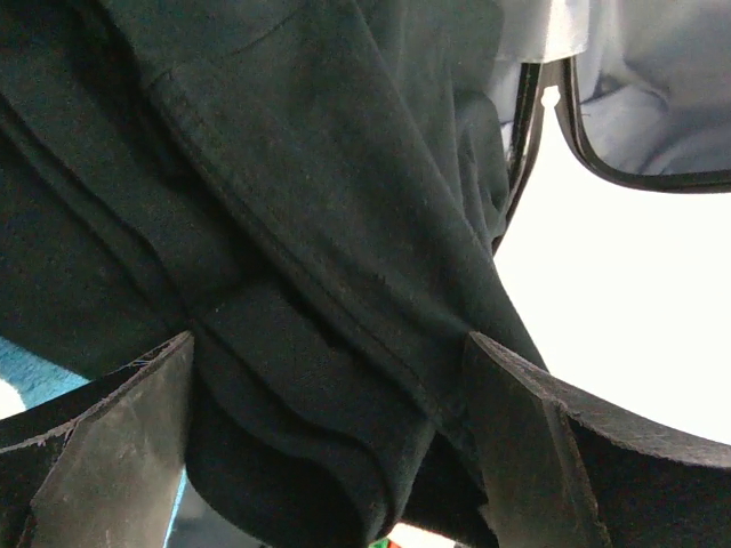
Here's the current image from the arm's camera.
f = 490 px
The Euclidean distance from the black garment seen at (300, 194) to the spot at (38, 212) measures 66 mm.
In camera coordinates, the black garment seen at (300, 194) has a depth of 129 mm.
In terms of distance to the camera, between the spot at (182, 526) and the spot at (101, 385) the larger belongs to the spot at (182, 526).
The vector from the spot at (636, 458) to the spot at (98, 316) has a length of 120 mm.
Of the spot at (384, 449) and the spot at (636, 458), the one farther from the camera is the spot at (384, 449).
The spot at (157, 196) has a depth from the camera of 124 mm.
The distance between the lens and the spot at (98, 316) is 124 mm.
